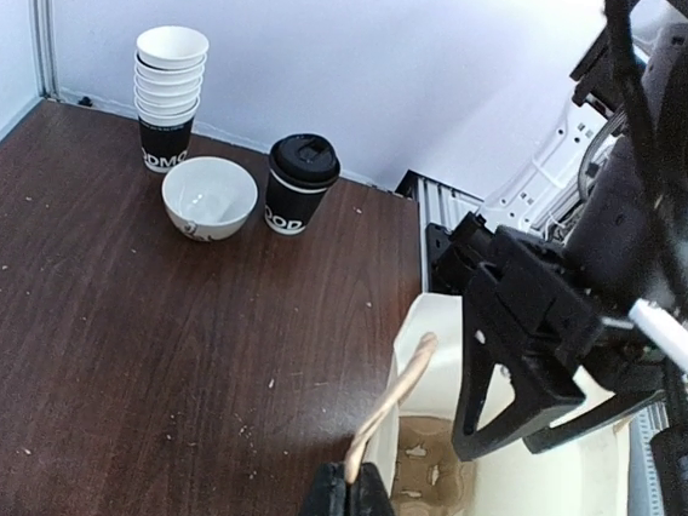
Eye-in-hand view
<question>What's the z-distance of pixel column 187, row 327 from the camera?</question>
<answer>16.7 in</answer>
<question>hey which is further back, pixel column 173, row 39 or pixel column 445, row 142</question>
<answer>pixel column 445, row 142</answer>
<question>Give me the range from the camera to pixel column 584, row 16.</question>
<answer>18.1 in</answer>
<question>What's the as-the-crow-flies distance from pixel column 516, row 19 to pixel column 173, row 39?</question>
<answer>18.4 in</answer>
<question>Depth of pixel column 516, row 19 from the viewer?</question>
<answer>19.2 in</answer>
